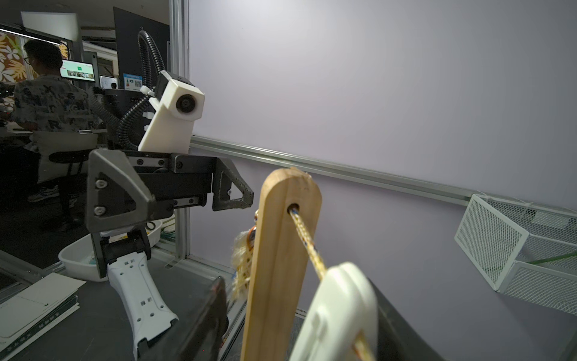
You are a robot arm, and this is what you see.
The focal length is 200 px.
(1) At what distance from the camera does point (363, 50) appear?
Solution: approx. 43.8 cm
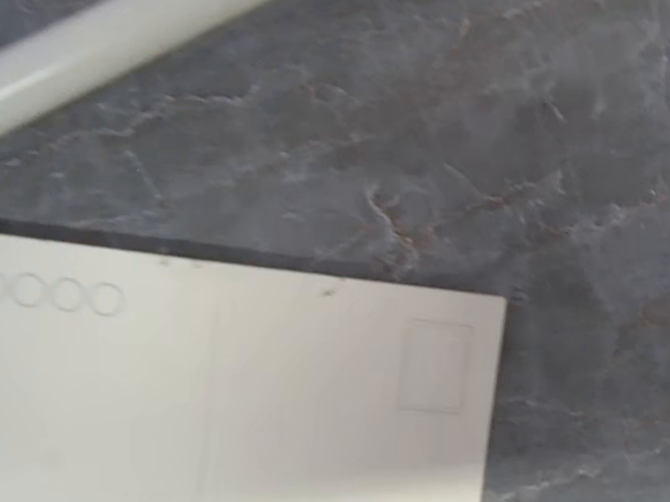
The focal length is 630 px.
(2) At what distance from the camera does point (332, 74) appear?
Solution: approx. 16.7 cm
